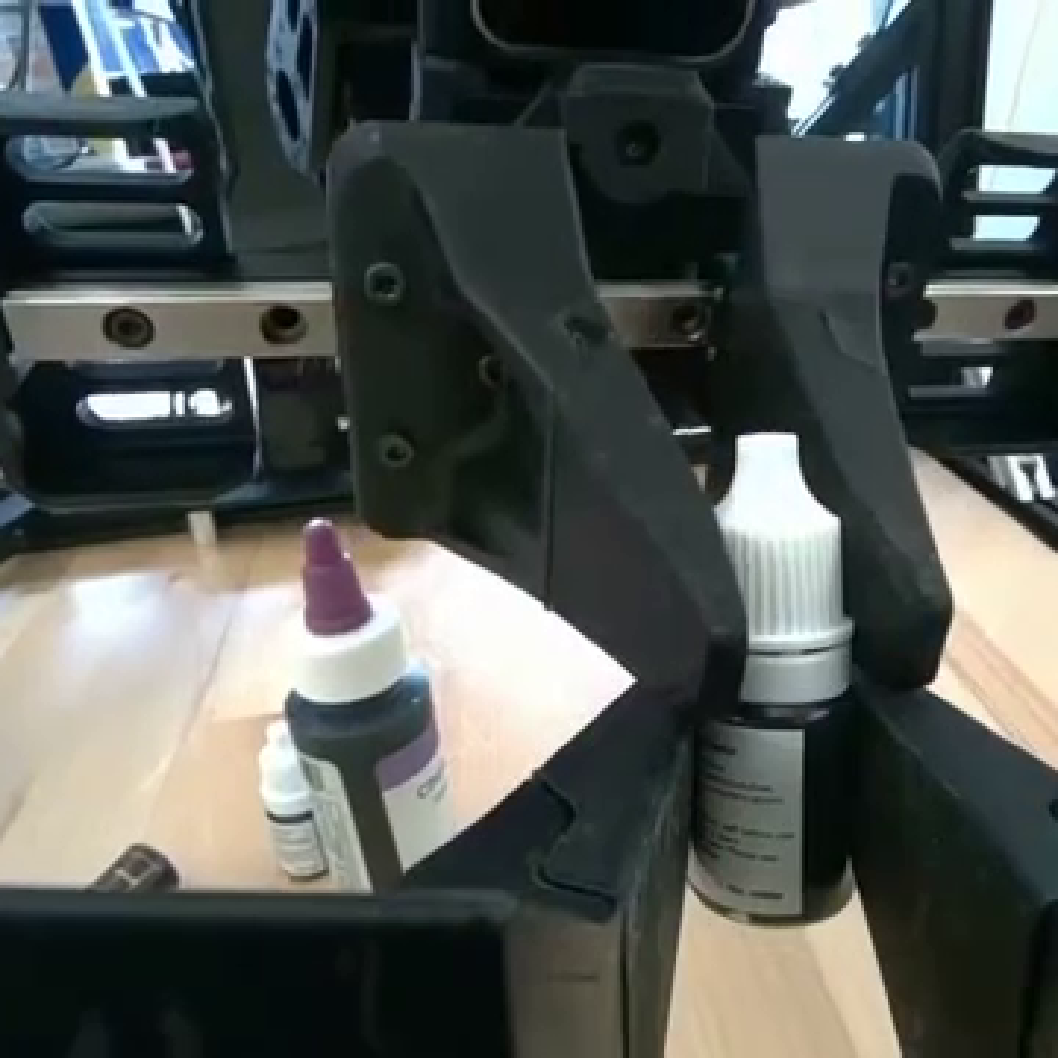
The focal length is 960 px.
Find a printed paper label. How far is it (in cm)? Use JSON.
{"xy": [747, 821], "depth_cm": 9.3}
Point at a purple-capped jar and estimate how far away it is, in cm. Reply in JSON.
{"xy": [362, 721], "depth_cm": 21.8}
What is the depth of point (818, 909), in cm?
9.5
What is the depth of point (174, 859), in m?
0.287
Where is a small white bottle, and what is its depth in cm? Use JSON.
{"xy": [283, 827], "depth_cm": 26.9}
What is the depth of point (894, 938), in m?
0.082
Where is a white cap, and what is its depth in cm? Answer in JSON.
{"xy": [780, 530], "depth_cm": 9.4}
